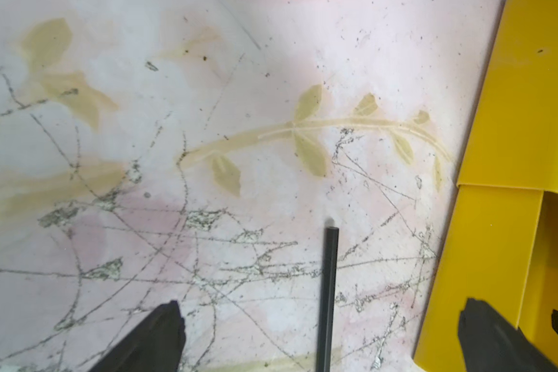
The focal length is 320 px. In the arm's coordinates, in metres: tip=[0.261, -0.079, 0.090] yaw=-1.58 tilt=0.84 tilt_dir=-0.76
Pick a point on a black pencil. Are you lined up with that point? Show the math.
Black pencil: at (330, 259)
Going straight down, the gripper lands at: (228, 267)
Error right in the picture: about 0.057 m
Error up in the picture: about -0.004 m
Picture right, in the arm's axes = (cos(yaw), sin(yaw)) = (cos(-1.58), sin(-1.58)) = (-0.009, -1.000)
Picture up, in the arm's axes = (-sin(yaw), cos(yaw)) = (1.000, -0.009)
Move = error right * picture right + error up * picture up = 0.057 * (-0.009, -1.000) + (-0.004) * (1.000, -0.009) = (-0.005, -0.057) m
Target = tip + move = (0.261, -0.079) + (-0.005, -0.057) = (0.256, -0.136) m
Length of the move = sqrt((-0.005)^2 + (-0.057)^2) = 0.057 m
Lined up (within 0.02 m)? 0.057 >= 0.02, so no
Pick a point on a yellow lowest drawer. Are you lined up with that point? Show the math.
Yellow lowest drawer: at (522, 250)
Going straight down, the gripper lands at: (228, 267)
Error right in the picture: about 0.166 m
Error up in the picture: about -0.004 m
Picture right, in the arm's axes = (cos(yaw), sin(yaw)) = (cos(-1.58), sin(-1.58)) = (-0.009, -1.000)
Picture up, in the arm's axes = (-sin(yaw), cos(yaw)) = (1.000, -0.009)
Move = error right * picture right + error up * picture up = 0.166 * (-0.009, -1.000) + (-0.004) * (1.000, -0.009) = (-0.005, -0.166) m
Target = tip + move = (0.261, -0.079) + (-0.005, -0.166) = (0.256, -0.245) m
Length of the move = sqrt((-0.005)^2 + (-0.166)^2) = 0.166 m
Lined up (within 0.02 m)? 0.166 >= 0.02, so no
